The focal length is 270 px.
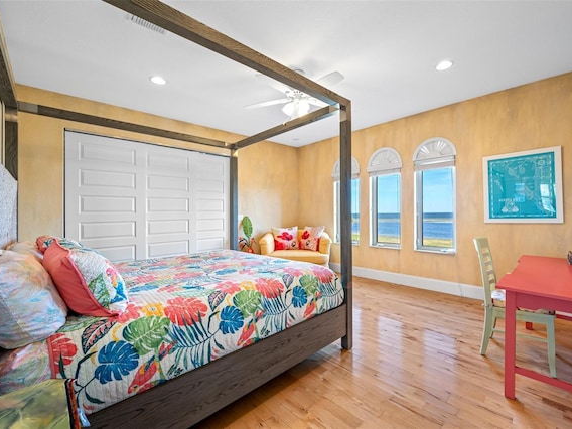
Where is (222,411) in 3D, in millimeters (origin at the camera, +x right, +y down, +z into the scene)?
(-394, 1233, 1691)

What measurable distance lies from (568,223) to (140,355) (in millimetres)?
4154

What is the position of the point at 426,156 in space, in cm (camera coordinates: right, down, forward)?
(214, -88, 394)

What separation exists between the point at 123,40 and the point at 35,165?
2.00 m

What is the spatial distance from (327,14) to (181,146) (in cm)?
309

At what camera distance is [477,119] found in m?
3.42

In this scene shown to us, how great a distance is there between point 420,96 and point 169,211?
3.97 meters

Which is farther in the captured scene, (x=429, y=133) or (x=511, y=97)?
(x=429, y=133)

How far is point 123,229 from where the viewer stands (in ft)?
12.6

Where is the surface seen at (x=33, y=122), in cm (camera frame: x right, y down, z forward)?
(-295, -108, 328)

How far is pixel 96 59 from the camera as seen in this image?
8.84 feet

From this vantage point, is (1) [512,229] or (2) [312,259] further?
(2) [312,259]

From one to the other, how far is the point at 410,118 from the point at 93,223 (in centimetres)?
482

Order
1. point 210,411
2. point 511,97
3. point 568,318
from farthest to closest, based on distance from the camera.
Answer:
point 511,97, point 568,318, point 210,411

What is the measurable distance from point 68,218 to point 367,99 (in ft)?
13.5

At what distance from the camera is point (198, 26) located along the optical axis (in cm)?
142

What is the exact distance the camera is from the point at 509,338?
163 cm

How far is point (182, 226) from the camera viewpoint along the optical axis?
14.4ft

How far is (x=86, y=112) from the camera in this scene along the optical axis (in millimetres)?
3571

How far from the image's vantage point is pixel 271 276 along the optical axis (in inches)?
78.4

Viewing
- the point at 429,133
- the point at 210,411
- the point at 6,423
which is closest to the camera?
the point at 6,423

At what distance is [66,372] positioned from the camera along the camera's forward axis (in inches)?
42.5
